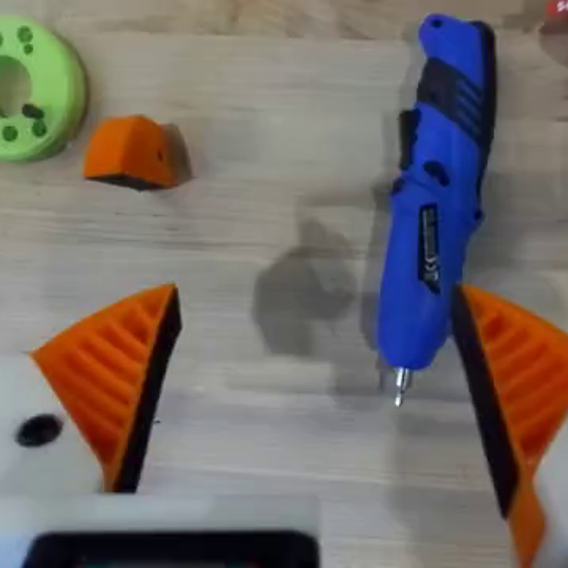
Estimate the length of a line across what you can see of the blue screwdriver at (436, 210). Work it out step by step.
Actual size: about 5.4 cm
Opposite edges: (391, 206), (482, 216)
Size in pixels = sqrt((482 - 391)^2 + (216 - 206)^2) = 92 px
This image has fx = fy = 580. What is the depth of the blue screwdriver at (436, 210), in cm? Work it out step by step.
Distance from the camera = focal length * actual size / size in pixels = 580 * 5.4 / 92 = 34.0 cm
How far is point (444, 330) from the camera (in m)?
0.331
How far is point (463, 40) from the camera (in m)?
0.321
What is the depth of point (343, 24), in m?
0.358
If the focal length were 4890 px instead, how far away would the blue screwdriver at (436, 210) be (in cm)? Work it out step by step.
Distance from the camera = focal length * actual size / size in pixels = 4890 * 5.4 / 92 = 287.0 cm
